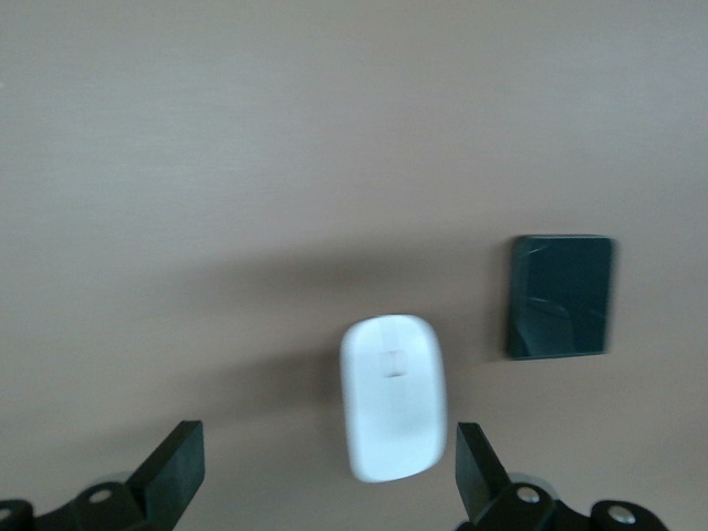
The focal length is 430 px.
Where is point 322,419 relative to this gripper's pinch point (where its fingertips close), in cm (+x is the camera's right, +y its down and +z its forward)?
(-1.3, 3.7, 12.1)

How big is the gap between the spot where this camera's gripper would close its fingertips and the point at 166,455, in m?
0.06

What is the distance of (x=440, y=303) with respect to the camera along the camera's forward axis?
289mm

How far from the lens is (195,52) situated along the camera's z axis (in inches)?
9.14

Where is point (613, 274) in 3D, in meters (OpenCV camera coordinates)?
(0.183, 0.003, 0.305)

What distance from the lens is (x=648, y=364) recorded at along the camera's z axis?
0.33 metres

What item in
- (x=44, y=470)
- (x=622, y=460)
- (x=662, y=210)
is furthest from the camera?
(x=622, y=460)

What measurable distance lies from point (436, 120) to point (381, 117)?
36 millimetres

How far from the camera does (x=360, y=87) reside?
253 mm

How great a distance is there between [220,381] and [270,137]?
0.496ft

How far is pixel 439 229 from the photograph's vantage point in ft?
0.92

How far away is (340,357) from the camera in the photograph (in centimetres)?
28.0

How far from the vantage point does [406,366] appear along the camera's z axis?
0.28 meters

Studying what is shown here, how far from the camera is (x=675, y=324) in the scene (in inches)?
13.06

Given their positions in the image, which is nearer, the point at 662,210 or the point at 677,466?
the point at 662,210

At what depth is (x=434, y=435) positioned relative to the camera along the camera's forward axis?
0.950ft

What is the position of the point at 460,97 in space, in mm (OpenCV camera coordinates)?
(64, -108, 267)

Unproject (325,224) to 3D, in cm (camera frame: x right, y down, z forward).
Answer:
(-1.9, -2.8, 26.3)

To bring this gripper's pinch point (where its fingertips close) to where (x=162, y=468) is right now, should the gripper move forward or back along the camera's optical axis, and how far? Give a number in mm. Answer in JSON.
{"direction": "back", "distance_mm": 45}

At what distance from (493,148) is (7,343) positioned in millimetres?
311

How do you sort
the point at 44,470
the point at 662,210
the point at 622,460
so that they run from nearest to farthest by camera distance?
the point at 44,470 → the point at 662,210 → the point at 622,460

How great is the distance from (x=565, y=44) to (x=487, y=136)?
78 mm

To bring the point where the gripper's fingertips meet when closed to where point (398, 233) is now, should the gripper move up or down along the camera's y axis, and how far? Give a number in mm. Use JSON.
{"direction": "up", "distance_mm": 85}

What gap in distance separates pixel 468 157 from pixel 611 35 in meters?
0.13

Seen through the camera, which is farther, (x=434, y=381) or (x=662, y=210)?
(x=662, y=210)

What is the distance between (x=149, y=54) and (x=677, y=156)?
0.35 meters
